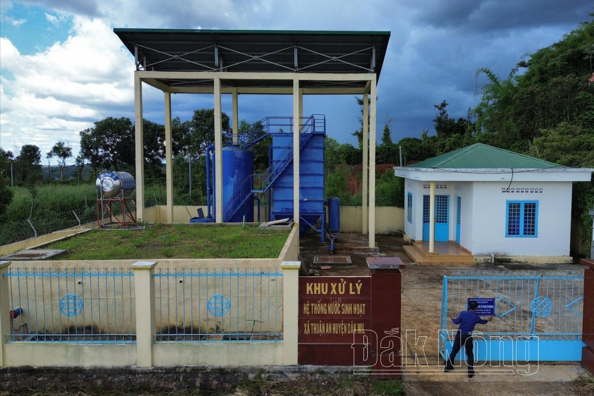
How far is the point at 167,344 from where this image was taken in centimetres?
635

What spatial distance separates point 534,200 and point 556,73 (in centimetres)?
1809

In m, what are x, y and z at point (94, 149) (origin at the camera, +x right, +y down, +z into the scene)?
(-18.32, -4.35, 36.38)

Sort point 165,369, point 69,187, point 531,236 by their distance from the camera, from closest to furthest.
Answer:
point 165,369
point 531,236
point 69,187

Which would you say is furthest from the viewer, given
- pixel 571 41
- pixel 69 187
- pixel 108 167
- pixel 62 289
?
pixel 108 167

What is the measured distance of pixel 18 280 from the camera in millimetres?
6574

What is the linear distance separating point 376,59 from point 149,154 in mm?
27091

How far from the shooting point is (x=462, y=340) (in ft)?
20.6

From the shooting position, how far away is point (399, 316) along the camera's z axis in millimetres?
6320

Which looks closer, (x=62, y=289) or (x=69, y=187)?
(x=62, y=289)

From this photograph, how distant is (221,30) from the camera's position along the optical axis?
48.2 ft

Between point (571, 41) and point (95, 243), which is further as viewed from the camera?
point (571, 41)

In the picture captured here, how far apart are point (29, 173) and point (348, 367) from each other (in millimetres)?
28905

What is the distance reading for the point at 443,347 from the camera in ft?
23.0

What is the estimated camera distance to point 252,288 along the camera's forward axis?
26.1 ft

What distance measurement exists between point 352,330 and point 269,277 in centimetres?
177

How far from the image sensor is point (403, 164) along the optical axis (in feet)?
119

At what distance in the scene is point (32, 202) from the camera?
46.7 feet

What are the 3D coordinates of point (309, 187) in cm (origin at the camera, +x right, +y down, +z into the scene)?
(54, -46, 1758)

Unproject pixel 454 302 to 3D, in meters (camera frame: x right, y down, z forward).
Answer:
(3.84, 2.54, 9.80)

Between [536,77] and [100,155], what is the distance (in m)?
36.0

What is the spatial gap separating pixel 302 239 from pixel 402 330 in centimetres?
1102

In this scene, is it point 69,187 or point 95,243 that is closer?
point 95,243
